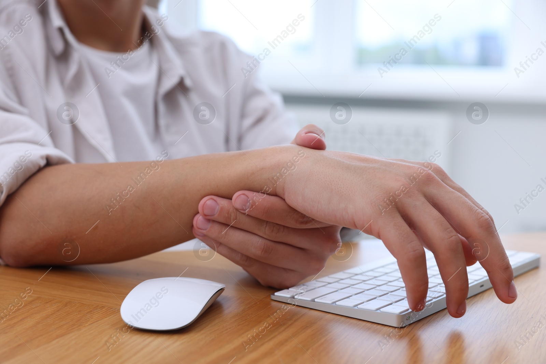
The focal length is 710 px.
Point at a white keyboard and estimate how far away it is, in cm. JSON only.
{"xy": [387, 290], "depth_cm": 70.9}
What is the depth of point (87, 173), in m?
0.80
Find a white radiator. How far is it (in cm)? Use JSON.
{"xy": [385, 132], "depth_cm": 207.1}
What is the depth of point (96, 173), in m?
0.80
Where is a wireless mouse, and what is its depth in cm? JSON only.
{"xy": [169, 303], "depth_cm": 62.8}
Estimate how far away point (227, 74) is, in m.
1.29
